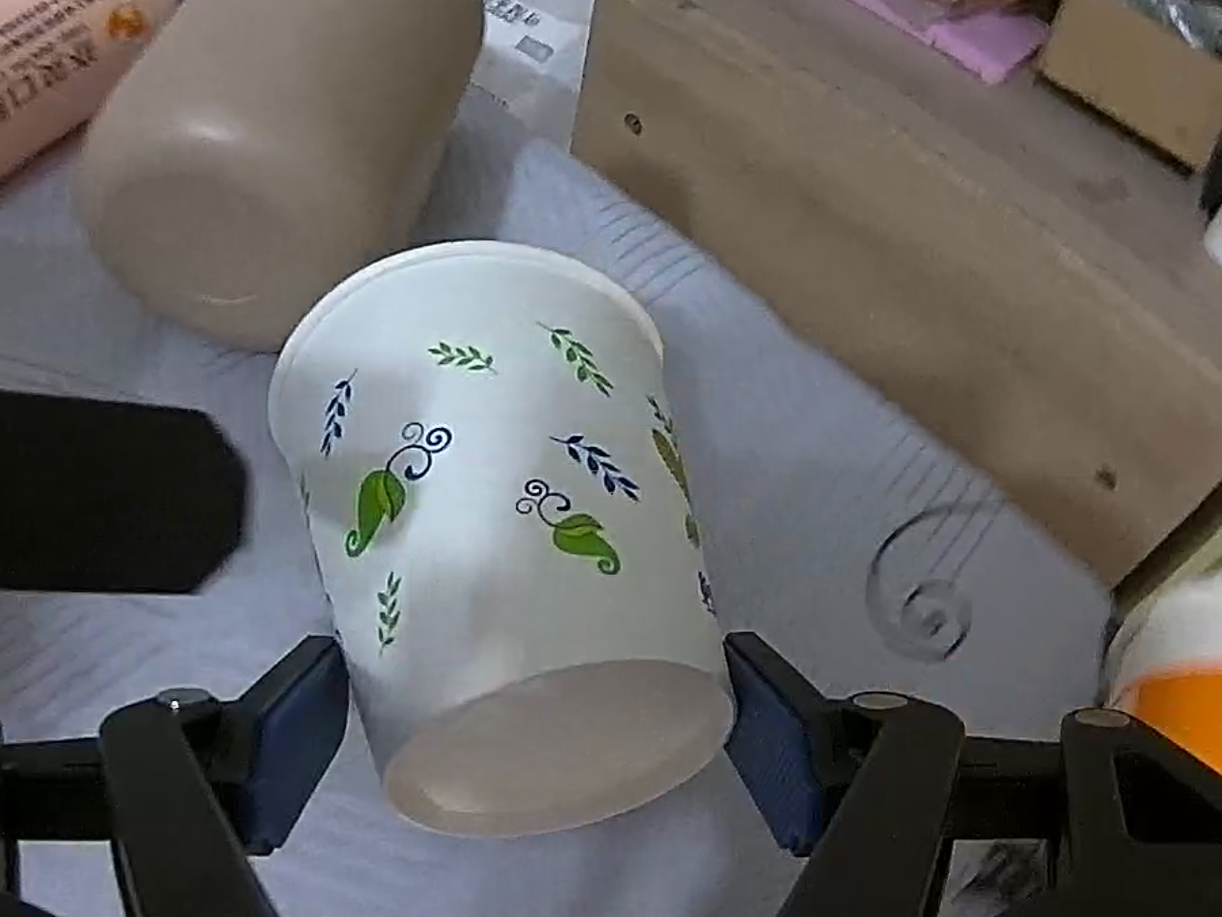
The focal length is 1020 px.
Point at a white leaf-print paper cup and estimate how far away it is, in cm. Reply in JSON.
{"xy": [473, 423], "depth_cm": 13.7}
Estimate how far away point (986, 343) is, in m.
0.502
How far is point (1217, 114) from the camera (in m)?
0.448
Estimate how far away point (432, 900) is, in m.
0.166
